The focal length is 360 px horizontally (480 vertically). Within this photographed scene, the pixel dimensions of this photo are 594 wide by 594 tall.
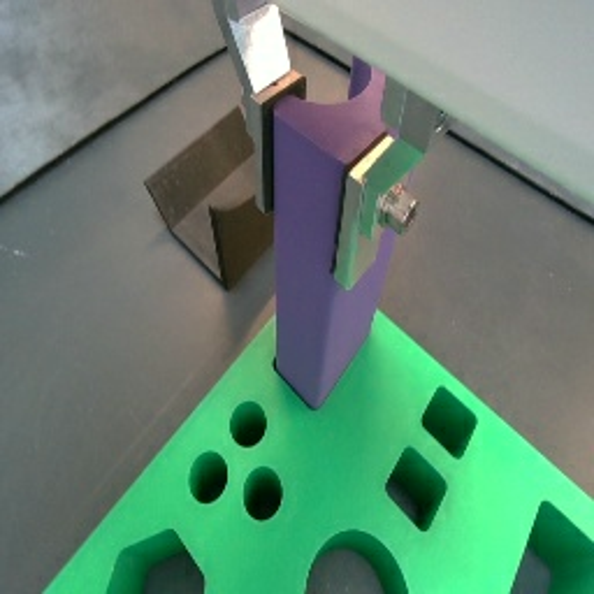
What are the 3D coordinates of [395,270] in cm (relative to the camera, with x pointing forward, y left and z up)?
(33.5, -9.7, 2.0)

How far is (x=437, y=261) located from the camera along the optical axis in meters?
0.339

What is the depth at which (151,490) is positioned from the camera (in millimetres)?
201

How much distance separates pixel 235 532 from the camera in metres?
0.192

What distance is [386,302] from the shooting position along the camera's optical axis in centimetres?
31.8

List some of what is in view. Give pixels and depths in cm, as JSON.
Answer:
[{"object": "tall purple column", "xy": [314, 256], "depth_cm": 15.1}, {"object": "green board", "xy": [302, 455], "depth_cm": 21.0}]

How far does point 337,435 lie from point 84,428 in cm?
18.8

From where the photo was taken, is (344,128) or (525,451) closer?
(344,128)

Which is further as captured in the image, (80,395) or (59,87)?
(59,87)

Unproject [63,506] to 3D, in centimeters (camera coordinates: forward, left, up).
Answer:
(24.3, 15.3, -10.5)

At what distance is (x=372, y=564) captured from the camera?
0.220 meters

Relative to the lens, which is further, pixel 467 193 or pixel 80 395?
pixel 467 193

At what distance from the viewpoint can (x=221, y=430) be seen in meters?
0.216

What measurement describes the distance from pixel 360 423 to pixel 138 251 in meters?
0.240

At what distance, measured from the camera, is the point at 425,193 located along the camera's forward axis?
1.241 ft

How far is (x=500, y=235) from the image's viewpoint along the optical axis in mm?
354

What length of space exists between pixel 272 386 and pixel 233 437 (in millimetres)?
34

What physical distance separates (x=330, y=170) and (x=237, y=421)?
0.150 metres
